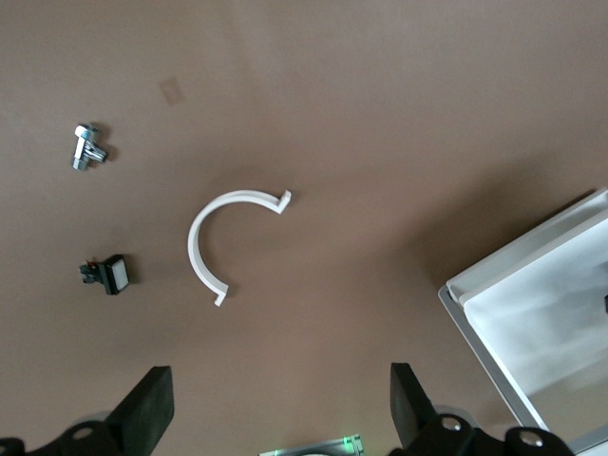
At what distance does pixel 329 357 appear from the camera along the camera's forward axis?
60.4 cm

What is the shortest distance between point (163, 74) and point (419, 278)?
0.444 metres

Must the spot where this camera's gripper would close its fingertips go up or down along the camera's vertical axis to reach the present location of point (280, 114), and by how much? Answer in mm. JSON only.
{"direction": "up", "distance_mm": 210}

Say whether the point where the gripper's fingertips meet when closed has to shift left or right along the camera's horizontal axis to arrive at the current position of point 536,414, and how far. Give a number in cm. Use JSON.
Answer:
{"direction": "right", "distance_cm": 22.5}

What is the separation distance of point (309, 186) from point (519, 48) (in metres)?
0.304

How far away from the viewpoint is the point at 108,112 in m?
0.457

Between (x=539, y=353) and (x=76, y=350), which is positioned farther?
(x=76, y=350)

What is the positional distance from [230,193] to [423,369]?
0.429 metres

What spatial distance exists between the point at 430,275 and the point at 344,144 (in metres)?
0.237

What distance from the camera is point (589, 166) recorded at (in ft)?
1.617

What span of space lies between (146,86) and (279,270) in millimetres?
297

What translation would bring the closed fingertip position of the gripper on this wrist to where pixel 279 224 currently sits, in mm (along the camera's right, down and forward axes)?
(-28, -73, 353)

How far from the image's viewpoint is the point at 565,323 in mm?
414

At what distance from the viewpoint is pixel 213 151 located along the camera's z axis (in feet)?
1.566

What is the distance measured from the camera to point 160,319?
57.1 centimetres

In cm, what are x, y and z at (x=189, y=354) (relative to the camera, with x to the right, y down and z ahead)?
(-19.1, 20.0, 59.7)

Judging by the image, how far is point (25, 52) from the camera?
0.431m

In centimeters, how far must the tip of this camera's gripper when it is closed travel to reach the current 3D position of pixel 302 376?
48.8

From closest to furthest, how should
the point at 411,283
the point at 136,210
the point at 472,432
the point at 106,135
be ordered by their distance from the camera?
the point at 472,432, the point at 106,135, the point at 136,210, the point at 411,283

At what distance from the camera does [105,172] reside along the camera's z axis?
19.09 inches

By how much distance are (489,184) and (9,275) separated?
2.304ft

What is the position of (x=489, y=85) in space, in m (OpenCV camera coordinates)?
(0.227, -0.182, 0.454)

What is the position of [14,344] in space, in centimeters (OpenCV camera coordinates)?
(-46.7, 17.9, 58.3)

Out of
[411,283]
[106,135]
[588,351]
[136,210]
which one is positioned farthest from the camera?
[411,283]

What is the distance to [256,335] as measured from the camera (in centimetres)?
58.6

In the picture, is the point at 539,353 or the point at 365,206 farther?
the point at 365,206

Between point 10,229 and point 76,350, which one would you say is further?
point 76,350
